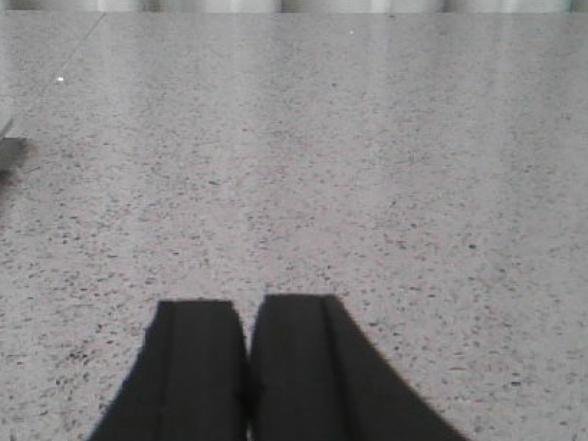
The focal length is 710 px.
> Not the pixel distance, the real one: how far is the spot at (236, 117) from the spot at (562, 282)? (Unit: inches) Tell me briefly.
The distance of the spot at (236, 117) from the spot at (562, 282) is about 8.6 inches.
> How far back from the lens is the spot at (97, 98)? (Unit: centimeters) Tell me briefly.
Along the camera's viewing axis, the spot at (97, 98) is 45.9 centimeters out.
